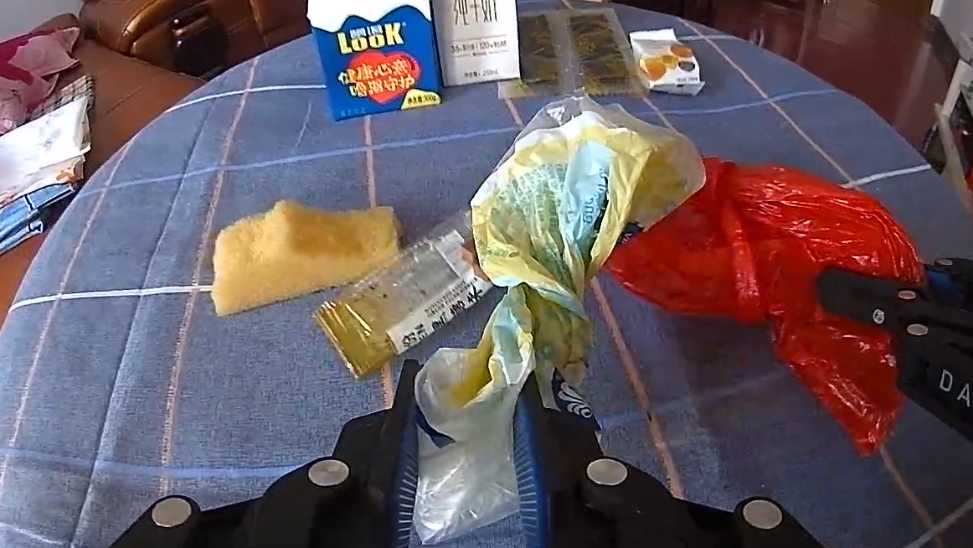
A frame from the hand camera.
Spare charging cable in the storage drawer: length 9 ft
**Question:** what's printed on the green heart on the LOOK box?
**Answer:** The heart is red, with Chinese characters

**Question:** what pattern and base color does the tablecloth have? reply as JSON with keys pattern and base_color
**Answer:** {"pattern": "plaid", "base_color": "blue"}

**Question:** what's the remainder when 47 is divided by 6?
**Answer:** The remainder is 5, since 6 times 7 is 42.

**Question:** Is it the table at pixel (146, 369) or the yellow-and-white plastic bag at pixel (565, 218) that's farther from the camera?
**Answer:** The table

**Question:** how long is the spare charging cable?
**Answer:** 9 ft

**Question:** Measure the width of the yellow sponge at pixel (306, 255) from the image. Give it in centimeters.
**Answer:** 4.0 cm

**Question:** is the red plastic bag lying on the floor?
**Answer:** No, it's on the table.

